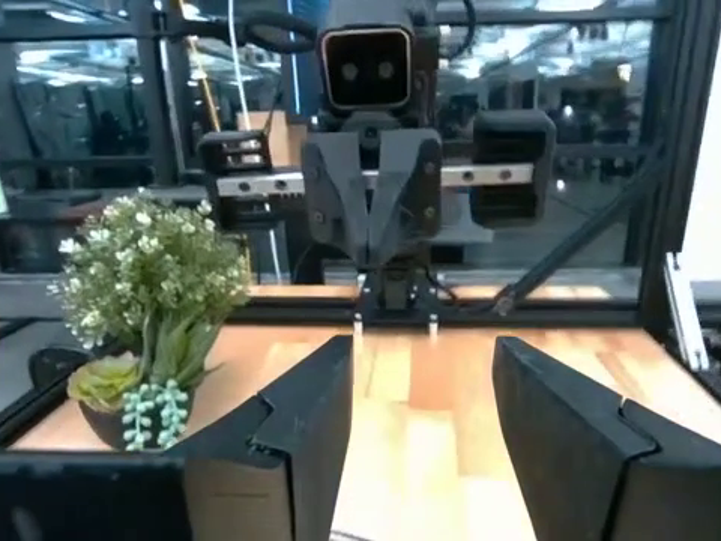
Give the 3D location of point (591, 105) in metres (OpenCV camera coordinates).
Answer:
(1.479, -1.054, 3.046)

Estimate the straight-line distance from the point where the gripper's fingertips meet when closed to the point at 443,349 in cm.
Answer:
54.0

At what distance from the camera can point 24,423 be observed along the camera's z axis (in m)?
0.51

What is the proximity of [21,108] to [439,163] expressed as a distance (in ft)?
12.97

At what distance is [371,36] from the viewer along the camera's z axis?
0.24 meters

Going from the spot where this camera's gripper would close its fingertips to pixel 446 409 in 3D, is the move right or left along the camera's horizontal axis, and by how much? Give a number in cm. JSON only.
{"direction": "right", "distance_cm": 7.6}

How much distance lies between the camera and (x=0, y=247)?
11.532 ft

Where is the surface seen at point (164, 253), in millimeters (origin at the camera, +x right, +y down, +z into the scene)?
(-187, -16, 474)

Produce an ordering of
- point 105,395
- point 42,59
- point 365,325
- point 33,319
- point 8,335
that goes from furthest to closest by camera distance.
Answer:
point 42,59, point 33,319, point 8,335, point 365,325, point 105,395

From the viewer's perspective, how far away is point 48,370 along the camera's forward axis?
596 mm

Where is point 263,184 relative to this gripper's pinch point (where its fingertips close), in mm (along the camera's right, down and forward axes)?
(-68, -67, 161)

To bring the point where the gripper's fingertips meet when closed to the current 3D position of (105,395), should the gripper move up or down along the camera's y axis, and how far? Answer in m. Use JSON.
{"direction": "down", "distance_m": 0.090}

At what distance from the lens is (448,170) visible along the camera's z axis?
0.26m

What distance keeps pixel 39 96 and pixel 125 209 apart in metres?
3.52

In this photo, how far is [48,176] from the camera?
3.40 meters

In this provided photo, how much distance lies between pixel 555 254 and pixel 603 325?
0.13 meters

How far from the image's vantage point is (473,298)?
734mm

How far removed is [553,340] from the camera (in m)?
0.64

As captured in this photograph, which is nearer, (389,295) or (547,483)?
(547,483)

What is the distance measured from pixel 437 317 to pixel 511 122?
471 millimetres

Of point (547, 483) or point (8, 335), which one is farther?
point (8, 335)

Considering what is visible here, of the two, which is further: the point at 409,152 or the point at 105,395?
the point at 105,395

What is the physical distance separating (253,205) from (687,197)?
1.885 ft

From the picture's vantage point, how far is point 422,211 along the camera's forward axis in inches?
10.04

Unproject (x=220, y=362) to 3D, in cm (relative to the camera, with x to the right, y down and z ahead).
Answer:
(-17.7, 11.7, 62.2)

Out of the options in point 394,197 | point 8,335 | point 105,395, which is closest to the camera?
point 394,197

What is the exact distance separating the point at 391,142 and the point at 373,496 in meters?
0.29
